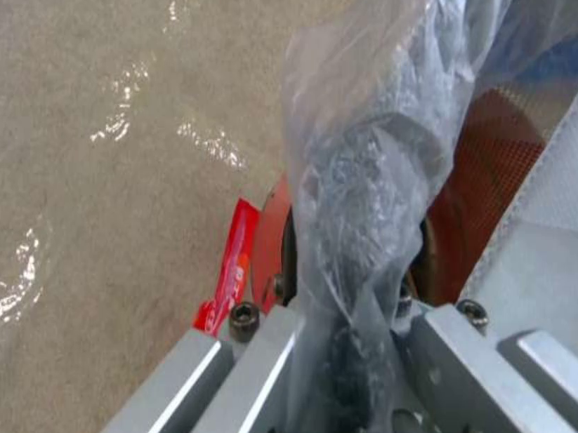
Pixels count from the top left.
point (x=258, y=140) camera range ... 0.53 meters.
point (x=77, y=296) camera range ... 0.39 meters.
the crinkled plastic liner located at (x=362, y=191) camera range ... 0.09 meters.
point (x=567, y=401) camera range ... 0.07 meters.
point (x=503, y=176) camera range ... 0.13 meters.
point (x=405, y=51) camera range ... 0.08 meters.
